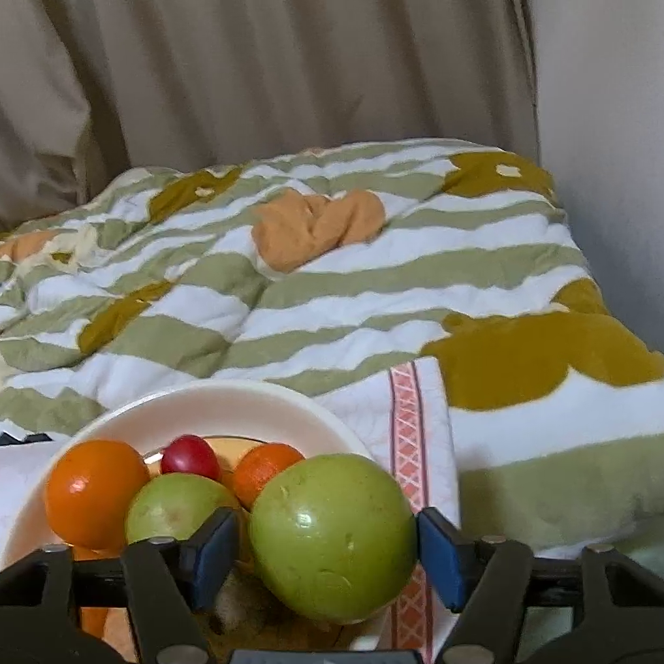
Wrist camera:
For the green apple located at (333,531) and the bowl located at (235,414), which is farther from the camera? the bowl
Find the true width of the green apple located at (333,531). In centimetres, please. about 4.4 centimetres
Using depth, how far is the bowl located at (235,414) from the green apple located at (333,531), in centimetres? about 14.9 centimetres
